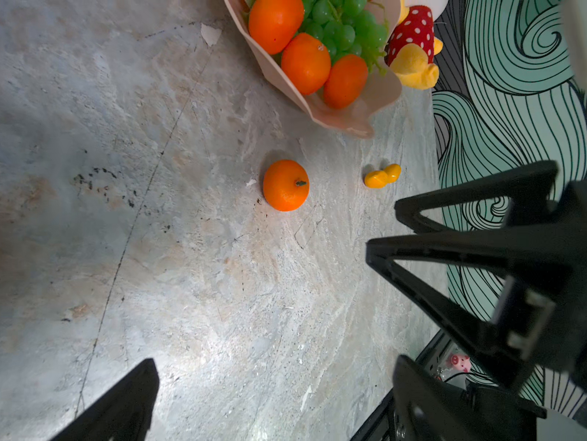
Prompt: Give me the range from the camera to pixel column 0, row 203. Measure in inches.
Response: 4.3

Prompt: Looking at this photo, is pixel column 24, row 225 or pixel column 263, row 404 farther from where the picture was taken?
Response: pixel column 263, row 404

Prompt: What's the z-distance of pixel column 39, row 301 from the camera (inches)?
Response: 4.5

